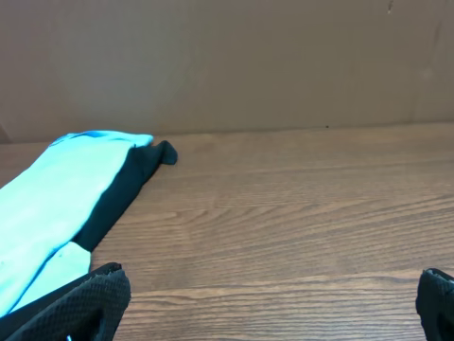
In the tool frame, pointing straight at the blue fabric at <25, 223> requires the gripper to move down.
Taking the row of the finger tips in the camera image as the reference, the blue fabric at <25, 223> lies above it.
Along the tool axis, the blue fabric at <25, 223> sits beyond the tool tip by 22 cm.
